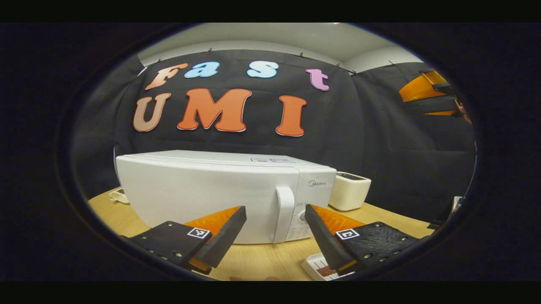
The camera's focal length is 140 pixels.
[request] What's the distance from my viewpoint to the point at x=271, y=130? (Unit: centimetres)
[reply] 70.0 centimetres.
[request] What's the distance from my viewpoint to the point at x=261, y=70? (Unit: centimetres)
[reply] 67.7 centimetres.
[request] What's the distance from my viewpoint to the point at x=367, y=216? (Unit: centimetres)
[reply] 35.9 centimetres.
